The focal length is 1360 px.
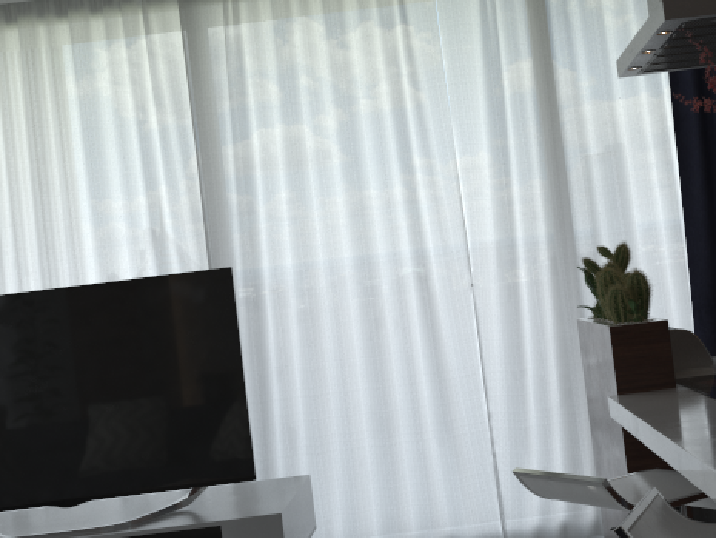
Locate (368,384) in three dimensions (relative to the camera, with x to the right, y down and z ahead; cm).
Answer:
(5, 49, 582)

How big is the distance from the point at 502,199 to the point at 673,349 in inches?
54.7

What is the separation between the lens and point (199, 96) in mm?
5872

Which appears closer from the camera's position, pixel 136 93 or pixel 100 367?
pixel 100 367

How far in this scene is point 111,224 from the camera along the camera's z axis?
5920mm

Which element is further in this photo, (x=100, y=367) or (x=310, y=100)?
(x=310, y=100)

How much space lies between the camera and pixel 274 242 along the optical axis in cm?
583

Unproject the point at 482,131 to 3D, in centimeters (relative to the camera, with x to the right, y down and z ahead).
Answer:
(54, -59, 583)

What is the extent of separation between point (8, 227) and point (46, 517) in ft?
5.09

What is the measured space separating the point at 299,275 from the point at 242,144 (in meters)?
0.60

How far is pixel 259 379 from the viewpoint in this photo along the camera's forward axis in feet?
19.0

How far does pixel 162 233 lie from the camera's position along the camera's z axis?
5.88 m

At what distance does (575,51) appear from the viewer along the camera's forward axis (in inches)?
228

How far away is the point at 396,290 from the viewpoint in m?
5.80

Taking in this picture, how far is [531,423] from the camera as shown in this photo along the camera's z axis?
5.78 metres

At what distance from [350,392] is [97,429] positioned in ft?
4.95

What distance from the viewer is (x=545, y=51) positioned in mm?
5734

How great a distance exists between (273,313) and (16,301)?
1.50 metres

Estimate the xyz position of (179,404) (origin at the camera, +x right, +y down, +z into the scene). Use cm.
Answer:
(-58, 44, 452)

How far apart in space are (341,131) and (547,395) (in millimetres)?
1423

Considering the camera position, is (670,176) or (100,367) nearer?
(100,367)
